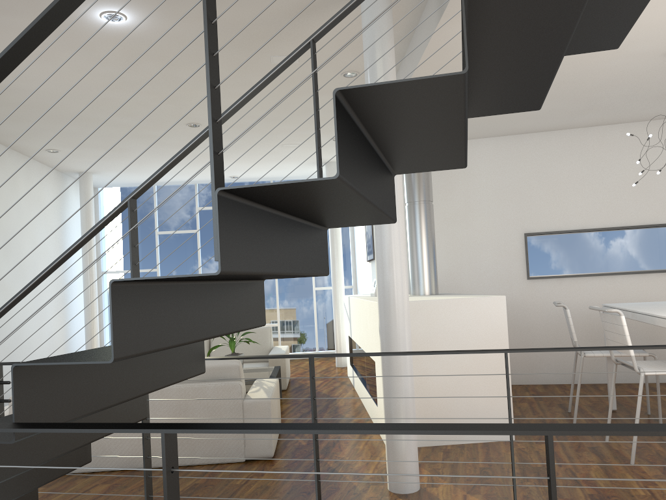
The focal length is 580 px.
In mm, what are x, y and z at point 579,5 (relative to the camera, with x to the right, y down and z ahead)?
(492, -519, 1153)

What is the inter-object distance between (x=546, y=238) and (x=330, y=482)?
3260mm

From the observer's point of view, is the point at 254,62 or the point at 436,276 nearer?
the point at 254,62

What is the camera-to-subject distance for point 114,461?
318 cm

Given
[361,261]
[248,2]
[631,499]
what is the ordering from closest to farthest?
[631,499]
[248,2]
[361,261]

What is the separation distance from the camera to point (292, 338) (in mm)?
7734

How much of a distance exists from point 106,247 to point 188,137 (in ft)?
9.68

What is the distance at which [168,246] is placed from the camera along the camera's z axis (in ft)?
25.2

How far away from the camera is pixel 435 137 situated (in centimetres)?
148

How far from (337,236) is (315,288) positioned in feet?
4.00

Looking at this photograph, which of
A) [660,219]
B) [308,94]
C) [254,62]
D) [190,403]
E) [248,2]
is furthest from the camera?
[660,219]

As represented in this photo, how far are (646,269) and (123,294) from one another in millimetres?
4846

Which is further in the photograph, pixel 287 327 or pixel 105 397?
pixel 287 327

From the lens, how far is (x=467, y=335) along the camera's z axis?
3.37 metres

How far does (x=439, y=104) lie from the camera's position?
47.5 inches

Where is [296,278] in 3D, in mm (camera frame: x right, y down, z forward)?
(-486, 187, 7768)

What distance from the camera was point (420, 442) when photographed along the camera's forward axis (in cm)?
333

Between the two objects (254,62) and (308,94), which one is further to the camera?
(308,94)

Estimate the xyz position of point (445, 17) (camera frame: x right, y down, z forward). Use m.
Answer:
(0.53, -1.17, 2.74)

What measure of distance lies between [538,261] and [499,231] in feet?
1.45

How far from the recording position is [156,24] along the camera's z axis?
3090 millimetres

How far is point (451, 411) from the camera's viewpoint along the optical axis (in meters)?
3.35

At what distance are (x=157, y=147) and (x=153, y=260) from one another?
92.8 inches
